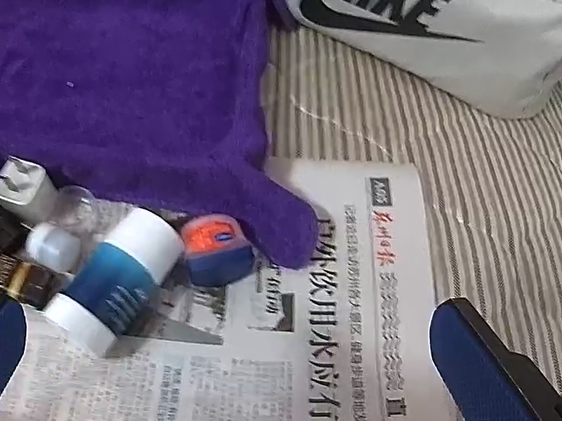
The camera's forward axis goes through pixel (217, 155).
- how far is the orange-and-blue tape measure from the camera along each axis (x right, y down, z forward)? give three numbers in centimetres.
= (-0.6, 4.4, 24.2)
